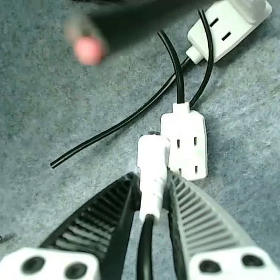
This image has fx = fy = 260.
Operator: How far would I have to move to get from point x=187, y=32 to the outlet socket at x=186, y=146 in a straight line? Answer in a sentence.
Robot: The Euclidean distance from point x=187, y=32 to the outlet socket at x=186, y=146 measures 82 millimetres.
Operator: Give the depth of point x=145, y=237 relative to the camera. Answer in a sentence.
Robot: From the look of it, point x=145, y=237 is 101 millimetres from the camera.
Operator: Say whether the outlet socket at x=186, y=146 is located less than 400 millimetres from the camera that shot this. Yes or no?
Robot: yes
Operator: Let me know the depth of point x=187, y=32. Tell me briefly.
Robot: From the lens, point x=187, y=32 is about 188 millimetres away.
